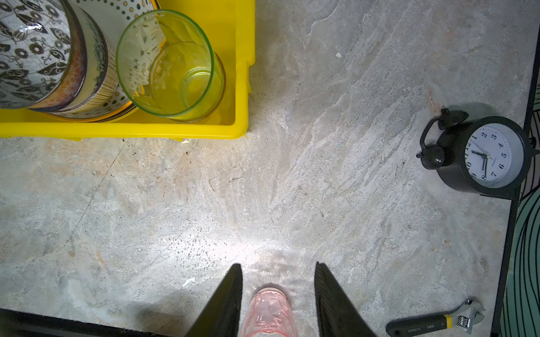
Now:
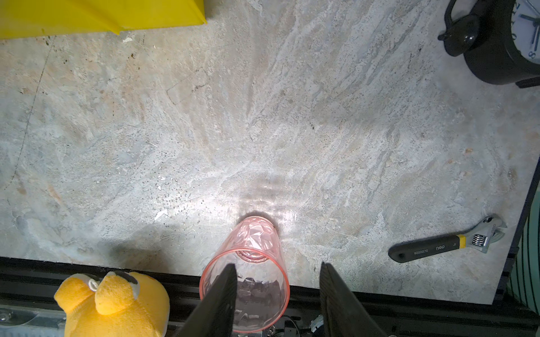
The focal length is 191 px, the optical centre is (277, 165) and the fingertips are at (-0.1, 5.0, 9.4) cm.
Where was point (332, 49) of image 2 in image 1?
[338, 158]
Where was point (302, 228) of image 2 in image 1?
[311, 301]
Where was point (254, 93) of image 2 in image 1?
[278, 186]
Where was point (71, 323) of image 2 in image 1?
out of view
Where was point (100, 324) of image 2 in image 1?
out of view
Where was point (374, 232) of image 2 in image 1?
[373, 308]
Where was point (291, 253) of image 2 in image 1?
[300, 324]
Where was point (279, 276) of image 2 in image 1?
out of view
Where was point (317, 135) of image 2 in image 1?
[326, 221]
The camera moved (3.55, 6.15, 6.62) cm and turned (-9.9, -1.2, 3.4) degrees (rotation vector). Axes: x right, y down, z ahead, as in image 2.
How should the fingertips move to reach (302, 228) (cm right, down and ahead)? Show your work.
Same point in image 1: (311, 301)
Lens distortion: small, but non-square pixels can throw off triangulation
Depth by eye: about 26.2 cm
Right of the camera: about 3.4 cm
Down from the camera: about 8.1 cm
From the fingertips = (right, down, depth) - fingertips = (3.4, 8.1, 26.2) - (-0.1, 5.0, 9.4) = (3.5, 3.1, 16.8) cm
Is that point where the fingertips would close? no
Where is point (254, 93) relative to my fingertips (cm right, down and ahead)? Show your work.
Same point in image 1: (278, 186)
Lens distortion: small, but non-square pixels can throw off triangulation
Depth by eye: about 23.3 cm
Right of the camera: about -2.8 cm
Down from the camera: about -8.3 cm
From the fingertips = (right, down, depth) - fingertips = (-2.8, -8.3, 23.3) - (-0.1, 5.0, 9.4) = (-2.7, -13.3, 13.9) cm
Is that point where the fingertips would close? no
